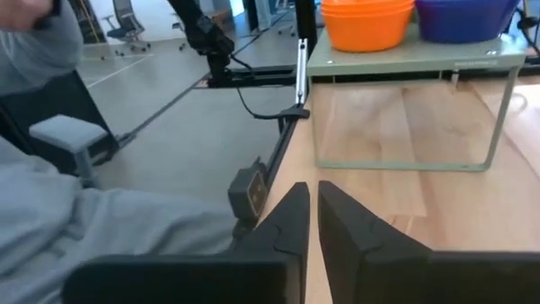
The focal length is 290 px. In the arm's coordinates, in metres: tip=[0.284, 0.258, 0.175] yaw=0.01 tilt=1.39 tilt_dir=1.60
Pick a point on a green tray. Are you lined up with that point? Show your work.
Green tray: pixel (406, 65)
Going straight down, the gripper lands: below the image
Error right in the image ≈ 0.122 m
Error up in the image ≈ 0.247 m
Image right, in the arm's axes = (cos(yaw), sin(yaw)) = (cos(0.01), sin(0.01)) = (1.000, 0.010)
Image up, in the arm's axes = (-sin(yaw), cos(yaw)) = (-0.010, 1.000)
Move = error right × image right + error up × image up = 0.122 × (1.000, 0.010) + 0.247 × (-0.010, 1.000) = (0.120, 0.248) m
Goal = tip + move = (0.284, 0.258) + (0.120, 0.248) = (0.404, 0.506) m
Length of the move = √(0.120² + 0.248²) = 0.276 m
Lined up (within 0.02 m)? 0.276 ≥ 0.02, so no
